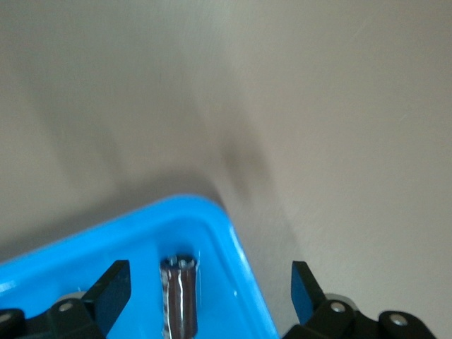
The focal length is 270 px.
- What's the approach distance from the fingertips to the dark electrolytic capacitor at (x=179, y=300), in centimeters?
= 3.8
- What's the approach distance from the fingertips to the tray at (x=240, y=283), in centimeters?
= 3.5
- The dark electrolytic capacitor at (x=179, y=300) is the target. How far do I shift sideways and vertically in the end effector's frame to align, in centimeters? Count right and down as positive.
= [-2.6, 3.8]
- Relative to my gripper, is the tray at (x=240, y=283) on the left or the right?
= right
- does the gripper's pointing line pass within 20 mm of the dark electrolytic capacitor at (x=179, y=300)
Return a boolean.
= False
